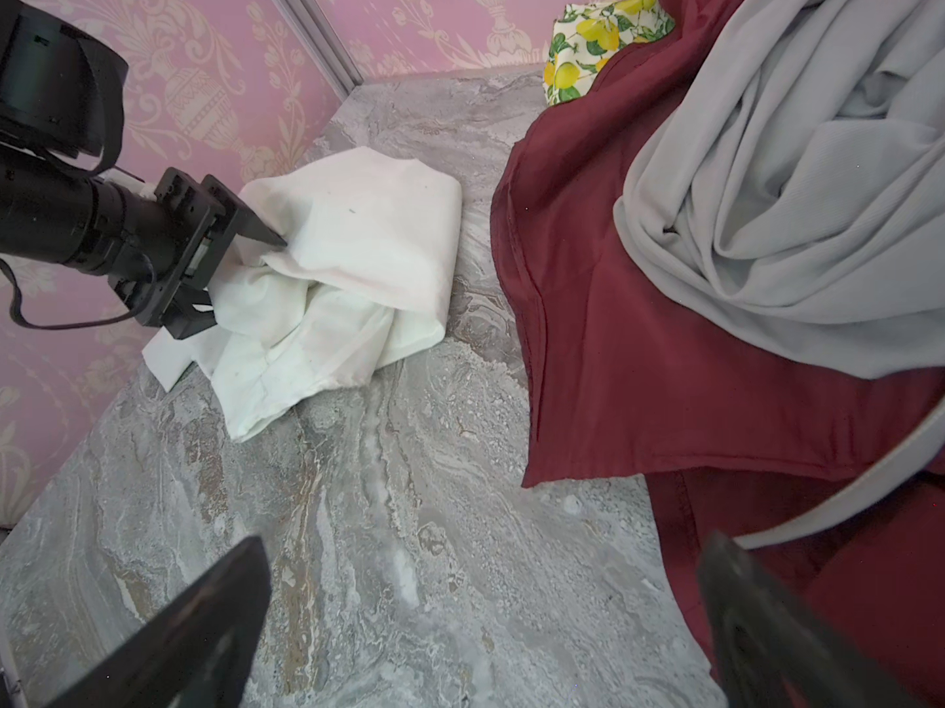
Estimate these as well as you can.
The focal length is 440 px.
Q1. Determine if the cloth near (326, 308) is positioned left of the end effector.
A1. Yes

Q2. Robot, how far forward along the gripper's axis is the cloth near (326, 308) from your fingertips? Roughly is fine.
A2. Looks like 0.27 metres.

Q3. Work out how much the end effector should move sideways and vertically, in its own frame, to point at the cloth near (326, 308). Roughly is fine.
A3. It's 0.13 metres to the left and 0.08 metres down.

